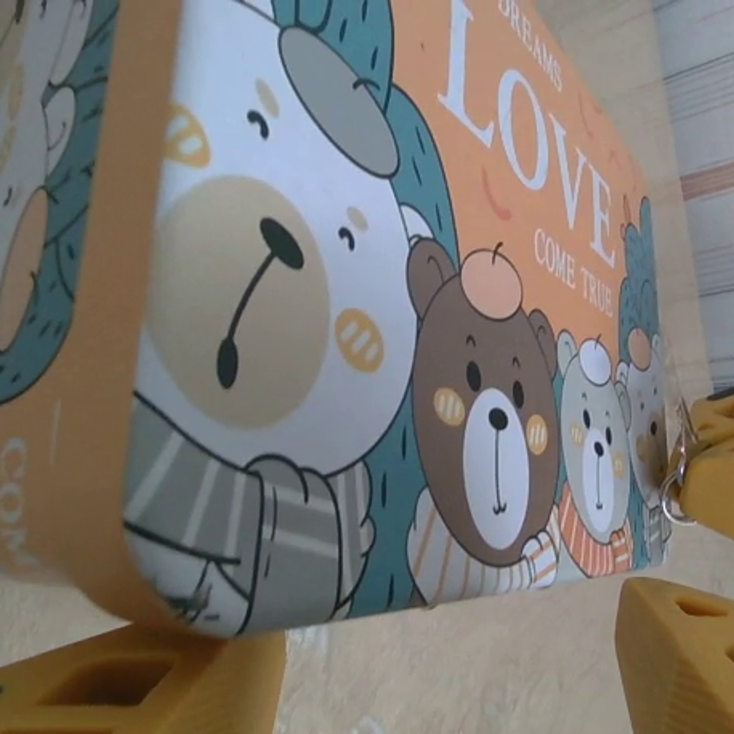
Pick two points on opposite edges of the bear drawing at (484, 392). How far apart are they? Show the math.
Physical size ≈ 5.8 cm
Endpoints: (482, 595), (486, 251)
Size in the image = sqrt((486 - 482)^2 + (595 - 251)^2) = 344 px
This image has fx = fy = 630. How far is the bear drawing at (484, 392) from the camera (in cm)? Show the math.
Distance from the camera = focal length * physical size / size in the image = 630 * 5.8 / 344 = 10.6 cm
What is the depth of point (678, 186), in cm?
60.9
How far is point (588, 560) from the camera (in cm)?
13.3
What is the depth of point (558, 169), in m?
0.145
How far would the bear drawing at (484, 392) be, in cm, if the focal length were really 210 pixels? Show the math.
Distance from the camera = focal length * physical size / size in the image = 210 * 5.8 / 344 = 3.5 cm
